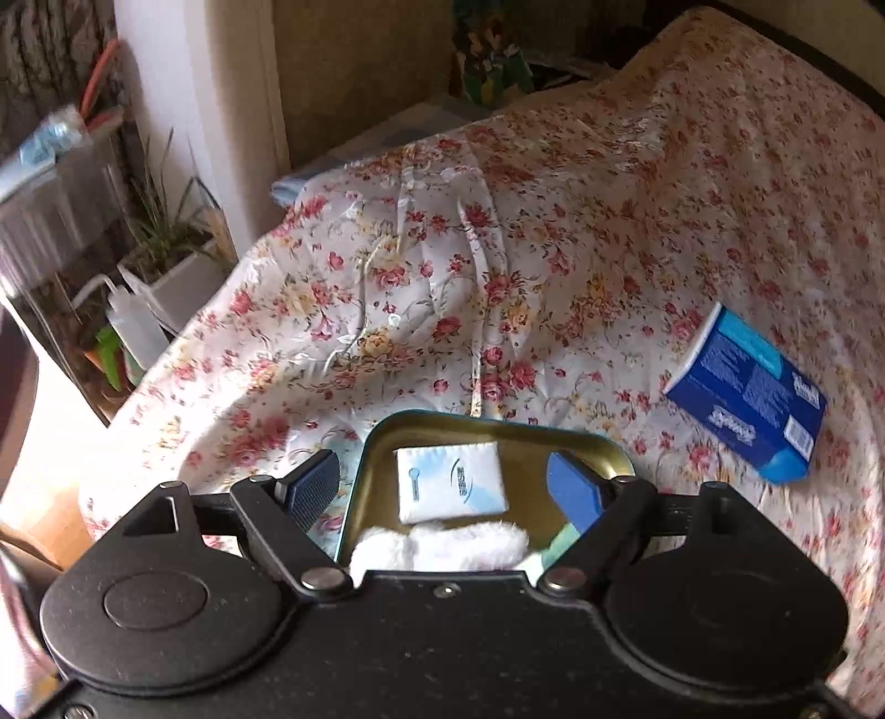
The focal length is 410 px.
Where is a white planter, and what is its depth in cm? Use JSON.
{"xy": [177, 277], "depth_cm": 43.8}
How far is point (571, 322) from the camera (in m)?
0.371
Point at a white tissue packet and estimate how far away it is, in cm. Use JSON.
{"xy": [451, 484], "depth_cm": 27.2}
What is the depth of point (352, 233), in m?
0.327
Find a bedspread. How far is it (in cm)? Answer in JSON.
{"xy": [609, 222], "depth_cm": 39.7}
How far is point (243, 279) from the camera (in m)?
0.336
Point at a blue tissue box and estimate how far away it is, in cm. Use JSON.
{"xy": [747, 399], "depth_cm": 27.5}
